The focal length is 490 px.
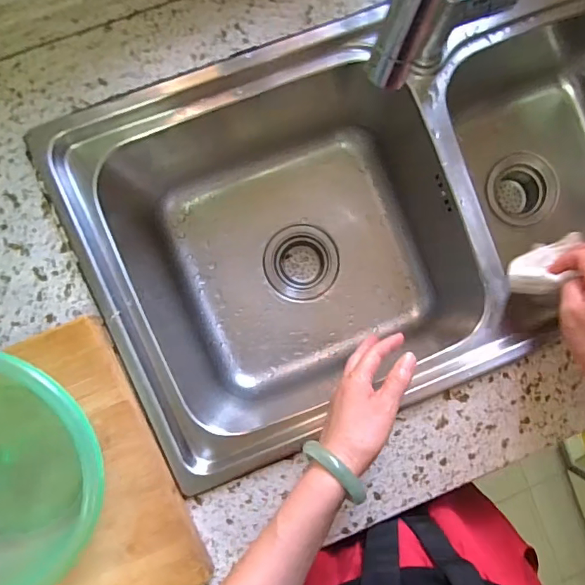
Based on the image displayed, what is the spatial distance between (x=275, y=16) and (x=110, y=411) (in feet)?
1.42

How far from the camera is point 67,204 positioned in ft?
1.71

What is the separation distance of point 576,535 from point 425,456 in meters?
1.18

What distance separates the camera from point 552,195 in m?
0.71

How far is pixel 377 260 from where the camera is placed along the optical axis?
0.72 m

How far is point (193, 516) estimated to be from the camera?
20.09 inches

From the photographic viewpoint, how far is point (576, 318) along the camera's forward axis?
412mm

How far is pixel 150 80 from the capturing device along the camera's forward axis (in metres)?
0.53

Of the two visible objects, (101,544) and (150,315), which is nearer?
(101,544)

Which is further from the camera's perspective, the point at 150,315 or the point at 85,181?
the point at 150,315

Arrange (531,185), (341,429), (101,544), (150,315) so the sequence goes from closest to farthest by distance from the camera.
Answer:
(341,429)
(101,544)
(150,315)
(531,185)

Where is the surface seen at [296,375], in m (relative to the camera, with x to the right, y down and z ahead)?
(0.010, 0.124, 0.702)

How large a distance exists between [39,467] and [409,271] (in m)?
0.51

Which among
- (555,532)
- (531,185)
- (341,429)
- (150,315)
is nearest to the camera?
(341,429)

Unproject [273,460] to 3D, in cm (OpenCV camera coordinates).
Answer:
(-1.8, 18.2, 51.4)

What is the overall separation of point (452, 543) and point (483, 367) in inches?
7.26

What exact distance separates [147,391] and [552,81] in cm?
68.6

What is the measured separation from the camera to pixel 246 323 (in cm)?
72.7

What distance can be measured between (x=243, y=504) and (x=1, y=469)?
23.1 centimetres

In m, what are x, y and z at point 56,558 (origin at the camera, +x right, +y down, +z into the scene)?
(-0.195, 0.227, 0.421)

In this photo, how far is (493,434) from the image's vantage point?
0.51 m

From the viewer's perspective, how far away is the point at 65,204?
1.709 feet

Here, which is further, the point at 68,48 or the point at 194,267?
the point at 194,267
